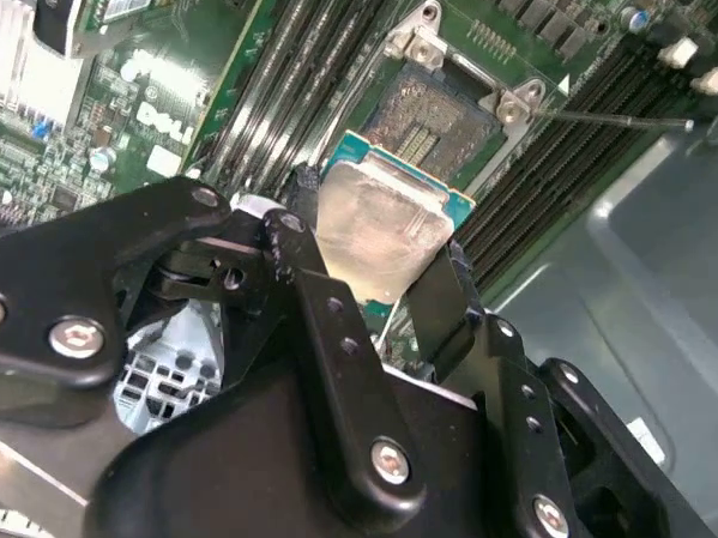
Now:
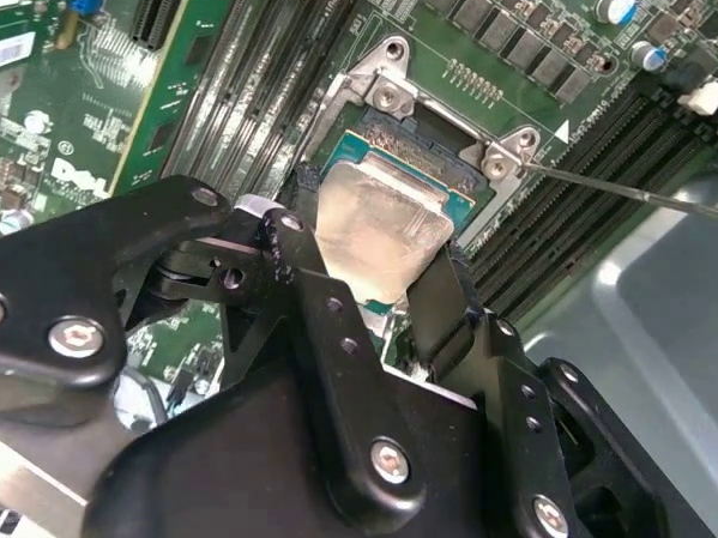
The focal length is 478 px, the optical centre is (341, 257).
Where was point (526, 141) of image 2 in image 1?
[534, 92]
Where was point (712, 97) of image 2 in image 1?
[685, 51]
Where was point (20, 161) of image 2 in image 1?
[112, 104]
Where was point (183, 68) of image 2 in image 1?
[267, 19]
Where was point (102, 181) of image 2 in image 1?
[178, 123]
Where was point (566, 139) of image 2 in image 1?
[567, 90]
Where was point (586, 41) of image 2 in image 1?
[584, 6]
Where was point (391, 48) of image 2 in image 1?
[426, 11]
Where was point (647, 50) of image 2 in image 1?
[633, 14]
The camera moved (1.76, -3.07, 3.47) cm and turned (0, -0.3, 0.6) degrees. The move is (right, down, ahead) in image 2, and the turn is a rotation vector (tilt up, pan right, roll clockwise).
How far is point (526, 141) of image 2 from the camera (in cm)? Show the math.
In image 1: (534, 92)
Lens distortion: small
Corrected for the turn = (534, 92) rotated by (0, 0.3, -0.6) degrees = (535, 90)
Shift in y = 90 − 141 = -51 px
Pixels from centre = 90 − 257 = -167 px
Depth = (focal length × move down − pixels from centre × move ahead) / shift = (478 × (-3.07) − (-167) × 3.47) / (-51) = (-1467.46 − (-579.49)) / (-51) = -887.97 / (-51) = 17.4 cm
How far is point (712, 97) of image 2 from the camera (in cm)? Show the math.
In image 1: (685, 51)
Lens distortion: small
Corrected for the turn = (685, 51) rotated by (0, 0.3, -0.6) degrees = (687, 47)
Shift in y = 47 − 97 = -50 px
Pixels from centre = 47 − 257 = -210 px
Depth = (focal length × move down − pixels from centre × move ahead) / shift = (478 × (-3.07) − (-210) × 3.47) / (-50) = (-1467.46 − (-728.7)) / (-50) = -738.76 / (-50) = 14.8 cm
